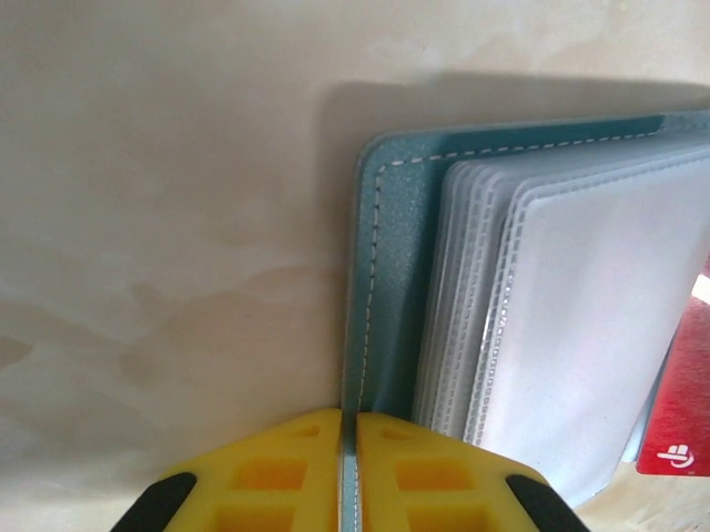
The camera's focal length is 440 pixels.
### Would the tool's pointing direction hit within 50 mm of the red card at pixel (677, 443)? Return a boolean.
False

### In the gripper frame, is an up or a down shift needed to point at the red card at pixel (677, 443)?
down

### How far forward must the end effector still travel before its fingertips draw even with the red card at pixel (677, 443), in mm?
17

